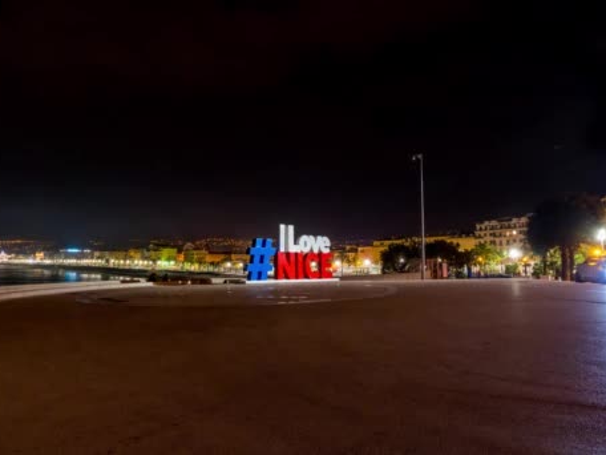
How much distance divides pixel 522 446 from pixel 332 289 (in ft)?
76.6

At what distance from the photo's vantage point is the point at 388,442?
446 cm

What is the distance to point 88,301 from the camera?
19.8m

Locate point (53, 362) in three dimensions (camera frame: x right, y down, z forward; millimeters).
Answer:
(-3952, 2143, 7944)

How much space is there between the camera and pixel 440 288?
28436 mm

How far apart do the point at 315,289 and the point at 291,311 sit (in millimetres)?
12008

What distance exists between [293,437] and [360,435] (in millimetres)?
623

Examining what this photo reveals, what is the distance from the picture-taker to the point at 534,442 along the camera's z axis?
4437 mm

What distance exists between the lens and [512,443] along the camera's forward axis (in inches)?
174

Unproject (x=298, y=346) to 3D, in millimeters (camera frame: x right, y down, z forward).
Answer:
(-86, 2183, 9209)

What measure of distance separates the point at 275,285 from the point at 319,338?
21.8 m

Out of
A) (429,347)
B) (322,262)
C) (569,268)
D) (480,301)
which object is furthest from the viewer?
(569,268)

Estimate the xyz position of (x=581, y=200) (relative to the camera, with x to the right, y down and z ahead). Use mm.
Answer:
(28596, -2768, 51921)

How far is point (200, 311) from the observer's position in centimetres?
1568

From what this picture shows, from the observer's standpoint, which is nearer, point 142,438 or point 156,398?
point 142,438

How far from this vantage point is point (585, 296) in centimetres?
2026

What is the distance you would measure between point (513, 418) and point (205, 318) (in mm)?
10011

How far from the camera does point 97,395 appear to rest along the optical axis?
19.9 ft

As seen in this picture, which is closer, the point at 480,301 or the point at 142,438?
the point at 142,438

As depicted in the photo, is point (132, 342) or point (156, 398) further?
point (132, 342)

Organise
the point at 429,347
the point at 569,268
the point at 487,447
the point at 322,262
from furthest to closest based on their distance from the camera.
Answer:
the point at 569,268 > the point at 322,262 > the point at 429,347 > the point at 487,447

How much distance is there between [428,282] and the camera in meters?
35.5

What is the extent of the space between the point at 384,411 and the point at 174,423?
216 cm
